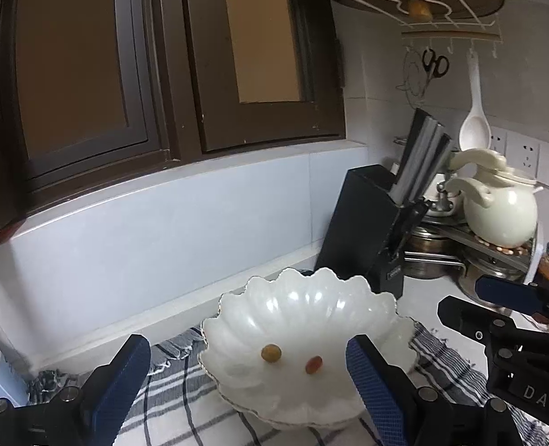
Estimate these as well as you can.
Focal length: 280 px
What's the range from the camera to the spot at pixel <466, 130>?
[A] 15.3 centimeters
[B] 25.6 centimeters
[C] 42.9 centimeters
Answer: [C] 42.9 centimeters
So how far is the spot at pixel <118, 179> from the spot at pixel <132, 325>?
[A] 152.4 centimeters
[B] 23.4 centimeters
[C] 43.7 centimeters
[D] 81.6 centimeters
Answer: [B] 23.4 centimeters
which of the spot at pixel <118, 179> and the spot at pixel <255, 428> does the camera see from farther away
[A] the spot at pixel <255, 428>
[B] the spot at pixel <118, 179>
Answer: [B] the spot at pixel <118, 179>
